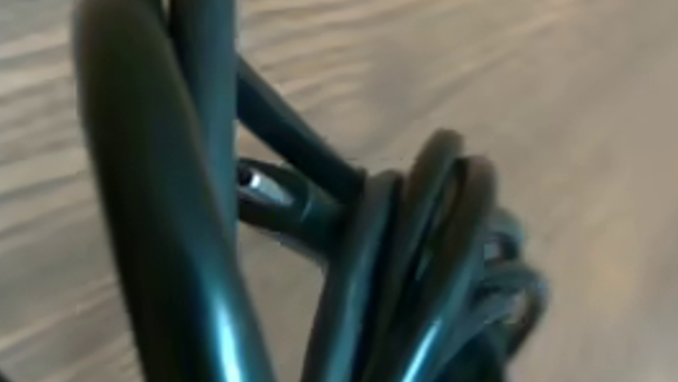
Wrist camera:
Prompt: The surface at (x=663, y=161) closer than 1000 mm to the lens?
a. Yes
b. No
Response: a

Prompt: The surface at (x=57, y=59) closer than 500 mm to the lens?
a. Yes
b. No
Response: a

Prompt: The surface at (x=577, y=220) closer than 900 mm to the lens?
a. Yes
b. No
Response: a

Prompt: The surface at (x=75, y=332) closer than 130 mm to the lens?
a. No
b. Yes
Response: a

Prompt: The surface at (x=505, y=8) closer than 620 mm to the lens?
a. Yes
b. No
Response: a

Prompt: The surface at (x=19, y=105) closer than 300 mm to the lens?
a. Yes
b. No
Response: a

